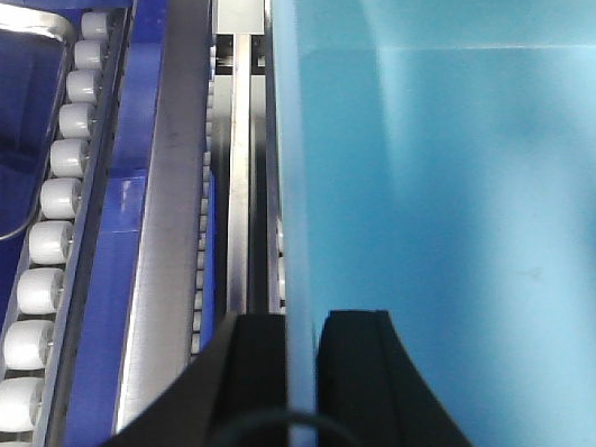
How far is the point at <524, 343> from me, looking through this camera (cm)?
roughly 19.7 cm

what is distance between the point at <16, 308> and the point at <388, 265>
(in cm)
roughly 26.2 cm

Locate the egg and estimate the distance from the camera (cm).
I'd need a view that shows the egg, and this one doesn't.

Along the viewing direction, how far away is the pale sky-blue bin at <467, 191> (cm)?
roughly 20.3 cm

